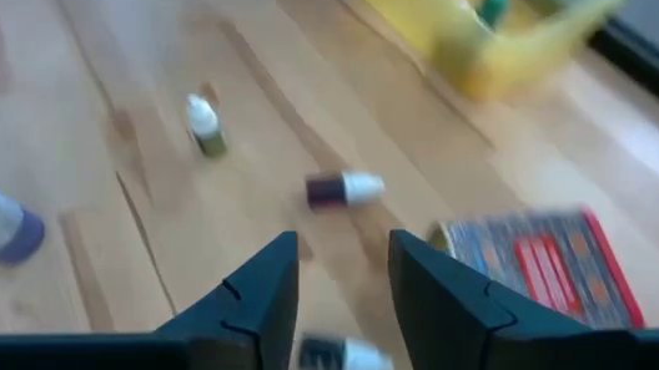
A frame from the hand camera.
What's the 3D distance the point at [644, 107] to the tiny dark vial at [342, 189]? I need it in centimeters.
23.3 centimeters
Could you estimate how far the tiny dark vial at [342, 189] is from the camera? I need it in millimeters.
249 millimeters
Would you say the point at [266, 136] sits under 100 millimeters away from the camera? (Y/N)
N
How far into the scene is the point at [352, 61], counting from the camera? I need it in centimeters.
32.1 centimeters
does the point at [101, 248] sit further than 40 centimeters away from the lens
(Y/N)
N
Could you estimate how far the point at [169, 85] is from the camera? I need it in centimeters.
30.9 centimeters
